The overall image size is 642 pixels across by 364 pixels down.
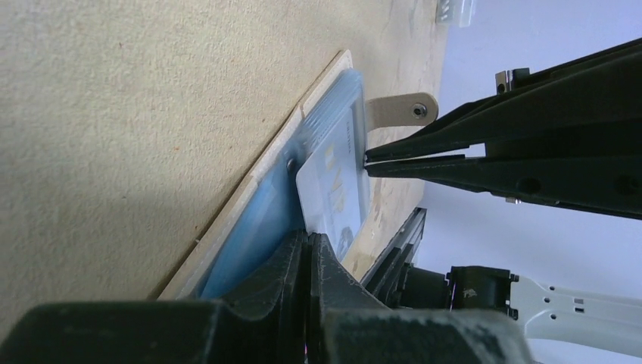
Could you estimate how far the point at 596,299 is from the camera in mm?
359

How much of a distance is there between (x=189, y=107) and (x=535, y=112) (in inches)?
5.35

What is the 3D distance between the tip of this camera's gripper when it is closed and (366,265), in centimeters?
18.5

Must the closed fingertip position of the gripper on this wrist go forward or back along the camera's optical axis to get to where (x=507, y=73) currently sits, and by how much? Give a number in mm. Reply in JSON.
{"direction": "forward", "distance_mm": 44}

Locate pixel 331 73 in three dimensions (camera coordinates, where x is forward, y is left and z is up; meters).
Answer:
(0.162, -0.003, 0.054)

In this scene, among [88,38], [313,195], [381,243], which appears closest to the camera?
[88,38]

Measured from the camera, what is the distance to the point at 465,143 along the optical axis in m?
0.16

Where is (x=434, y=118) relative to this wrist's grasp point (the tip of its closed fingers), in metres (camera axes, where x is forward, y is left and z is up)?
(0.052, -0.075, 0.064)

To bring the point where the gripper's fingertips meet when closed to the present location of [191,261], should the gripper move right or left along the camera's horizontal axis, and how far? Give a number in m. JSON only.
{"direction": "left", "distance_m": 0.033}

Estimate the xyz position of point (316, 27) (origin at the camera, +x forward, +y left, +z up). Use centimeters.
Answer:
(14.6, 0.4, 7.0)

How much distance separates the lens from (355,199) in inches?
7.46

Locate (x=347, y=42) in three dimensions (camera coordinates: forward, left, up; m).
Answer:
(0.180, -0.012, 0.078)

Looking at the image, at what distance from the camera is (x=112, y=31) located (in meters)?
0.07

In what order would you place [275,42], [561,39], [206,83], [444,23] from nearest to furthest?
[206,83]
[275,42]
[444,23]
[561,39]

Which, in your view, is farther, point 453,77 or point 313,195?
point 453,77

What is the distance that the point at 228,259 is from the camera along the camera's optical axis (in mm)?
108

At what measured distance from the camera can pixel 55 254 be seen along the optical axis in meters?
0.06

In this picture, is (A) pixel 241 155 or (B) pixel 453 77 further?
(B) pixel 453 77

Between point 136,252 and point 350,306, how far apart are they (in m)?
0.05

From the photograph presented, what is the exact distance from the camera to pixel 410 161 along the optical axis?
0.17m

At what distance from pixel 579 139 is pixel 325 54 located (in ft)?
0.38

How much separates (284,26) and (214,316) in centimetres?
11.5

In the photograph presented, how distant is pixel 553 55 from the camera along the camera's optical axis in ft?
1.96

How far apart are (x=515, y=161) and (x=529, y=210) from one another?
0.60m

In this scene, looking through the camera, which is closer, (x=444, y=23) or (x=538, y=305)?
(x=538, y=305)

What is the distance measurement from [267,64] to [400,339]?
107 mm

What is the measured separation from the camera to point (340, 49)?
175mm
